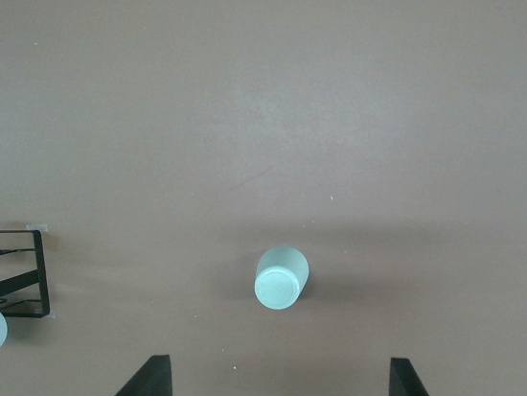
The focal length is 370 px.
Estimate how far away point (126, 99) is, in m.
0.51
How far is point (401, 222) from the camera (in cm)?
52.6
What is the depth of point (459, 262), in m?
0.53
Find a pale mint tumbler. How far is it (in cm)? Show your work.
Location: (282, 272)
Edge pixels: (257, 266), (302, 288)
Apparent span = √((302 − 257)² + (288 − 266)²) = 50 px
Real span ≈ 6.5 cm
Distance from the camera = focal length × real span ÷ apparent span = 370 × 6.5 ÷ 50 = 48.1 cm
